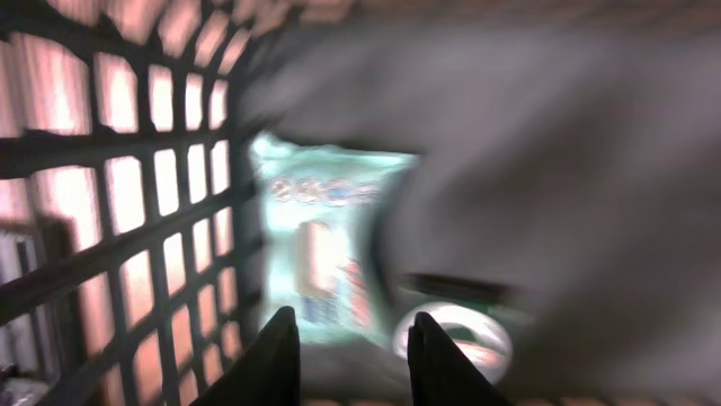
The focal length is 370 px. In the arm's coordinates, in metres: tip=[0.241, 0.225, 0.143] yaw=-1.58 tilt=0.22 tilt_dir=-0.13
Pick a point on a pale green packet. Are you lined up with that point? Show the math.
Pale green packet: at (323, 184)
Going straight down, the gripper lands at: (356, 222)
Error right in the picture ≈ -0.017 m
Error up in the picture ≈ 0.020 m
Picture right, in the arm's axes = (cos(yaw), sin(yaw)) = (cos(-1.58), sin(-1.58)) = (-0.009, -1.000)
Picture up, in the arm's axes = (-sin(yaw), cos(yaw)) = (1.000, -0.009)
Move = error right × picture right + error up × picture up = -0.017 × (-0.009, -1.000) + 0.020 × (1.000, -0.009) = (0.020, 0.017) m
Goal = tip + move = (0.241, 0.225) + (0.020, 0.017) = (0.261, 0.242) m
Length of the move = √(0.020² + 0.017²) = 0.026 m
Lined up (within 0.02 m)? 0.026 ≥ 0.02, so no
